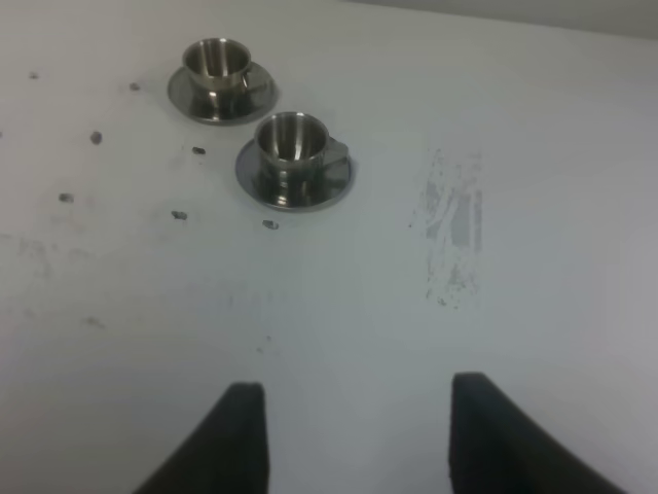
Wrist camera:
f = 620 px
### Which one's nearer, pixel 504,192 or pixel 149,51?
Pixel 504,192.

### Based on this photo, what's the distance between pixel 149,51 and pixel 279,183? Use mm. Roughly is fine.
237 millimeters.

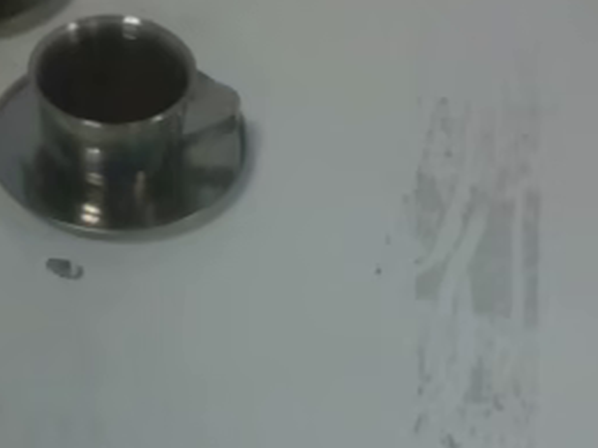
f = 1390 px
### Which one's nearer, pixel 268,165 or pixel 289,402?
Pixel 289,402.

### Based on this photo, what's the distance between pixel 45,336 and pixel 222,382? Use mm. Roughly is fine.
61 millimeters.

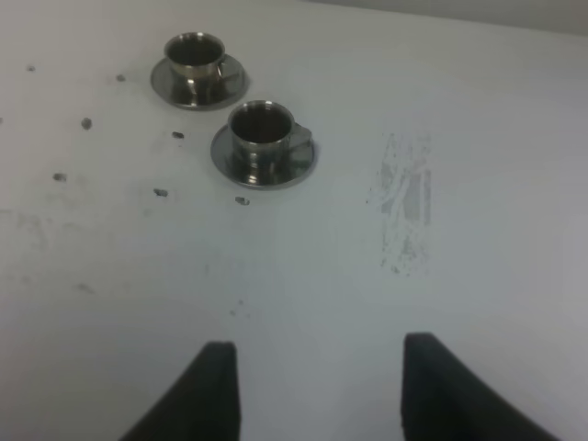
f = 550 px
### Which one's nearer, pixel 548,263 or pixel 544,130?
Pixel 548,263.

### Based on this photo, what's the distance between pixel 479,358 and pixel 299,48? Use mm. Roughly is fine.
397 millimeters.

